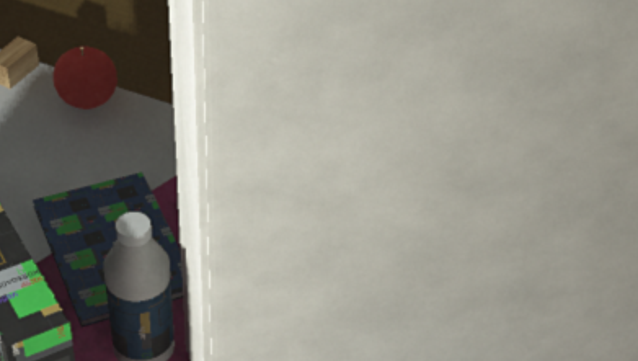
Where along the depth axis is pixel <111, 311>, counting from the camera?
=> 45.5 in
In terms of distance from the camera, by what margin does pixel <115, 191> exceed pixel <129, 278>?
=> 9.5 in
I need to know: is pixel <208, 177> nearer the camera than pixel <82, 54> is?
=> yep
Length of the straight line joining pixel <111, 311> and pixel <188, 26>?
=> 17.8 in
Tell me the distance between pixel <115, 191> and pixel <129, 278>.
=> 10.1 in
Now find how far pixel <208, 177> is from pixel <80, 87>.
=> 25.4 in
